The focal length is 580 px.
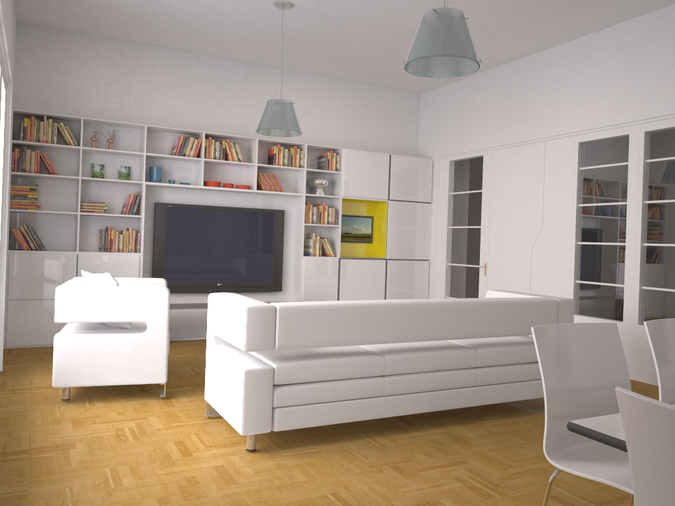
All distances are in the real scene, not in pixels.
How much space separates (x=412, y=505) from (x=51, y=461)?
1914 millimetres

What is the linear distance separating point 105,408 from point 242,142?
4.19 metres

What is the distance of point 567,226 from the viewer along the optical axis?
633cm

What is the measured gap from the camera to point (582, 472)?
2.01 metres

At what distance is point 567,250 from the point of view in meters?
6.32

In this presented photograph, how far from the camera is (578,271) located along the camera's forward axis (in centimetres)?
624

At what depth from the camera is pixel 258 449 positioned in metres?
3.40

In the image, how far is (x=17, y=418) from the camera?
12.5 feet

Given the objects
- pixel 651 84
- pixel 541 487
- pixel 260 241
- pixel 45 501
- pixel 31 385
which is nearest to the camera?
pixel 45 501

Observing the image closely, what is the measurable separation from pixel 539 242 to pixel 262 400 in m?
4.43

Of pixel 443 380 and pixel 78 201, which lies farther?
pixel 78 201

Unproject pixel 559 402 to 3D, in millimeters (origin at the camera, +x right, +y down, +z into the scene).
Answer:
(832, 604, 2184)

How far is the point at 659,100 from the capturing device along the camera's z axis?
5.44 m

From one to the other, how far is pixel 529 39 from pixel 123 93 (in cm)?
467

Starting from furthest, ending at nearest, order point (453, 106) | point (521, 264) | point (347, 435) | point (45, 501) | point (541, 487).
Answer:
point (453, 106)
point (521, 264)
point (347, 435)
point (541, 487)
point (45, 501)

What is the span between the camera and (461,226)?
7.95m

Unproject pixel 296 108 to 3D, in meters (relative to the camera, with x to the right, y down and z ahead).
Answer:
(-0.55, -1.80, 7.92)

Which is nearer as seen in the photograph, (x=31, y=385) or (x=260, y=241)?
(x=31, y=385)

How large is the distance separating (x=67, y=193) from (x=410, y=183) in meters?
4.45

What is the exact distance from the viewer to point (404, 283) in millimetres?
8299

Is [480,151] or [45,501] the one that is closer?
[45,501]

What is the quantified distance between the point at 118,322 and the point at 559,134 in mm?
4893

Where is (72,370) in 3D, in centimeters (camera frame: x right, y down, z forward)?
(-188, 92, 414)
